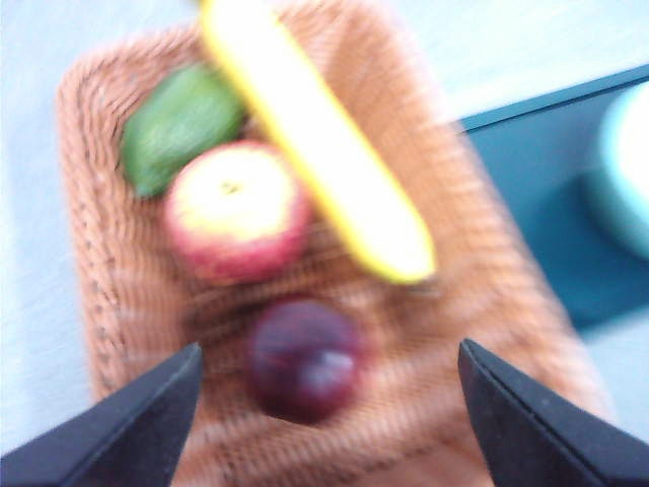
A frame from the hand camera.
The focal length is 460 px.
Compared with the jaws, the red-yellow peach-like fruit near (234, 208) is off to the left.
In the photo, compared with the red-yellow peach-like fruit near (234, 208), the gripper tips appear lower.
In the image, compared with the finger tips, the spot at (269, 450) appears lower.
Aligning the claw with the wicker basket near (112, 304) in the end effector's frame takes 100 mm left and 27 mm down.
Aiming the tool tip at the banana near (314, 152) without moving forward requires 10 mm left and 31 mm up.
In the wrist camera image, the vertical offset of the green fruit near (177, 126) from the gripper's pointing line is 44 mm up.
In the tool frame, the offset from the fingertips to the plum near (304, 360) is 12 mm left, 40 mm down and 55 mm forward.
